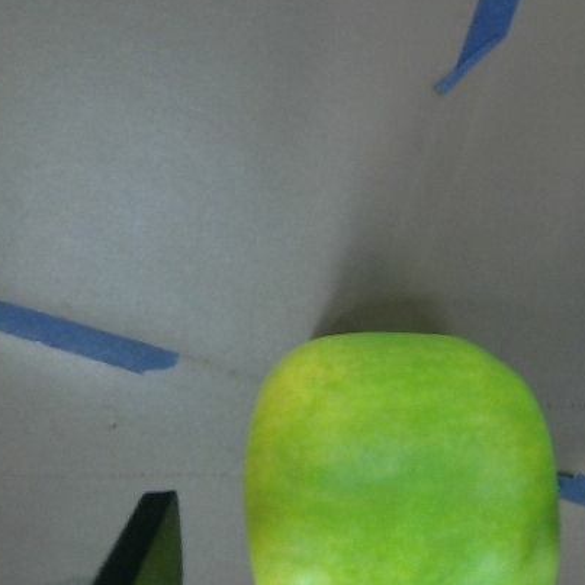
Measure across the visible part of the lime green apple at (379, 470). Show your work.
Physical span ~ 6.7 cm
Edge pixels: (246, 470), (553, 470)
Apparent span = 553 - 246 = 307 px
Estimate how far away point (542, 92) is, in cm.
18.0
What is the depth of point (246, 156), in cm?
18.8
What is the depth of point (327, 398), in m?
0.143
